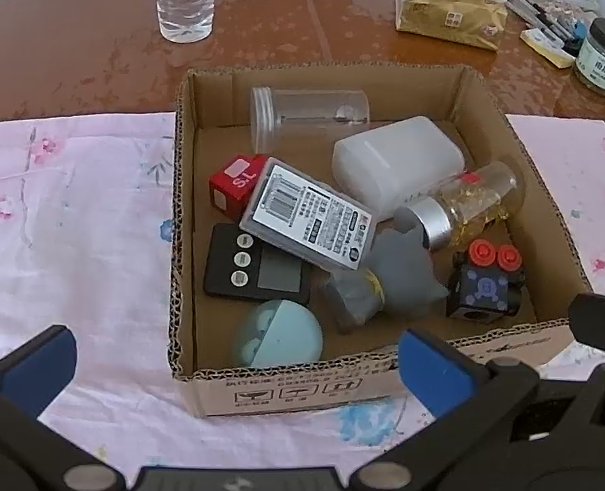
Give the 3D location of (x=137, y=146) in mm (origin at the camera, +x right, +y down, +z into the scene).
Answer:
(-140, -84, 405)

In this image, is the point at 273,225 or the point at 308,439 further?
the point at 273,225

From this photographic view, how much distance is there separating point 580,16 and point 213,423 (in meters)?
0.74

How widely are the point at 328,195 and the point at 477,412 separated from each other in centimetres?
26.5

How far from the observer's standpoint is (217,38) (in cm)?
51.6

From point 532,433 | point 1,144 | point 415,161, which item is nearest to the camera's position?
point 532,433

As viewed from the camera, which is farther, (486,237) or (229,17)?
(229,17)

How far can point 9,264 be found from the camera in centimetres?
32.6

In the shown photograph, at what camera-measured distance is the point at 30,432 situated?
0.217ft

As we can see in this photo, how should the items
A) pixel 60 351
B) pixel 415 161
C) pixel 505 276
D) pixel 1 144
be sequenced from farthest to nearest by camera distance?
pixel 1 144
pixel 415 161
pixel 505 276
pixel 60 351

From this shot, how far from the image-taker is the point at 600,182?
44.4 centimetres

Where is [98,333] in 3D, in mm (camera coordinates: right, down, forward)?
(-133, 60, 309)

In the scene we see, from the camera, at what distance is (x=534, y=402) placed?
0.290ft

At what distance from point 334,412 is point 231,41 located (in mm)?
405

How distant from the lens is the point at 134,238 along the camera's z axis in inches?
13.98

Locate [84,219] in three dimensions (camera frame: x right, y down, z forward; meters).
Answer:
(-0.167, -0.019, 0.358)

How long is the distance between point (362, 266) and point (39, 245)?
236mm

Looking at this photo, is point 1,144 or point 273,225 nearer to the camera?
point 273,225

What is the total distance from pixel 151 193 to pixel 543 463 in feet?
1.19

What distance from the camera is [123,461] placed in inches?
10.51

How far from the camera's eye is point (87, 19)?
1.730 ft

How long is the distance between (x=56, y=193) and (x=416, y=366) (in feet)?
1.11

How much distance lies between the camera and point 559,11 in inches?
24.68
